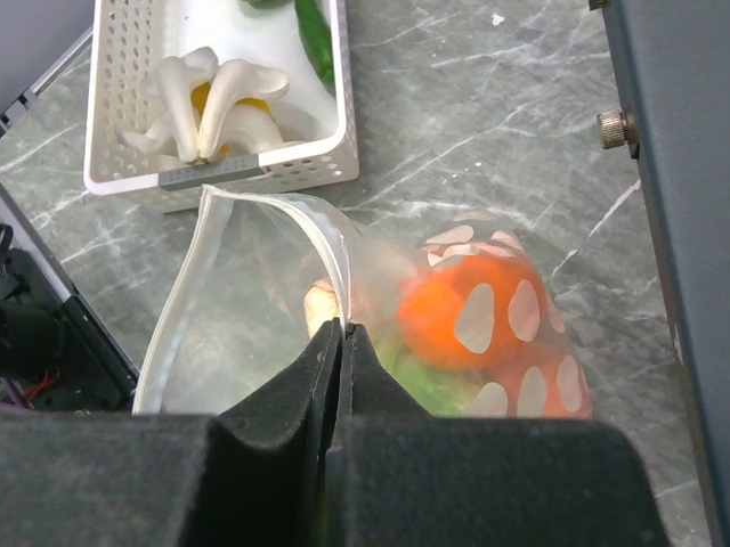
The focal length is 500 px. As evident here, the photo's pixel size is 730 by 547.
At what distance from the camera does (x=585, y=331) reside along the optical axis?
0.354 m

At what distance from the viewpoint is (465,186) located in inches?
15.64

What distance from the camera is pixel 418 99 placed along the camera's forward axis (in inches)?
16.68

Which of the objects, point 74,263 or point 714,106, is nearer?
point 714,106

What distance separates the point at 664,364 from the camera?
1.109ft

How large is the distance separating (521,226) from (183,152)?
255mm

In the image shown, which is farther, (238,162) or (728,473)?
(238,162)

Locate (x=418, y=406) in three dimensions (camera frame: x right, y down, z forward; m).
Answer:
(0.009, 0.022, 0.082)

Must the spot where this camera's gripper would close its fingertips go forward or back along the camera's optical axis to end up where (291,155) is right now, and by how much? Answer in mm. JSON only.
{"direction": "forward", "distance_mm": 193}

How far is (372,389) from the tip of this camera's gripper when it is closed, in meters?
0.058

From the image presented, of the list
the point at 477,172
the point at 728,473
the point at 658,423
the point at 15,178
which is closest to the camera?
the point at 728,473

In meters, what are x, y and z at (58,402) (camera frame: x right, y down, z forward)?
(-0.264, 0.111, 0.421)

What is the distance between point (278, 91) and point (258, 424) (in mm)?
339

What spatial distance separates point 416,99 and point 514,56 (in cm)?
8.9

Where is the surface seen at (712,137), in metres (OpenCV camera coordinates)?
(0.073, -0.029, 0.103)

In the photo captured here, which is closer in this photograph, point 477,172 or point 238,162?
point 238,162

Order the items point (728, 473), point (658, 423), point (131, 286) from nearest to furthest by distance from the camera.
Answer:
point (728, 473) → point (658, 423) → point (131, 286)

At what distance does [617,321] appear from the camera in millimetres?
351

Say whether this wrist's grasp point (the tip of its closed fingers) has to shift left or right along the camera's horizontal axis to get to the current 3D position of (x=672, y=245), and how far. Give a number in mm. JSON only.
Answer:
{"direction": "right", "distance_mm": 71}

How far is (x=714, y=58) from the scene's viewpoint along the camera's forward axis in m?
0.105

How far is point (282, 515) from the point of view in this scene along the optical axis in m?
0.054

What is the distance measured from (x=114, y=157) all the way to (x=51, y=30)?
26.4 centimetres

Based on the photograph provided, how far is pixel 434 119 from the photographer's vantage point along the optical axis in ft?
1.366

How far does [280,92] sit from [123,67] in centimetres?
16.9

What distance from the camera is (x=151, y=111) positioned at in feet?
1.520

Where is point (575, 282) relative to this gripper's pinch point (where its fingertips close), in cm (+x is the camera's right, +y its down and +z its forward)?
(16.1, -1.2, 21.4)

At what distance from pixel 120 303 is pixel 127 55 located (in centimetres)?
22.4
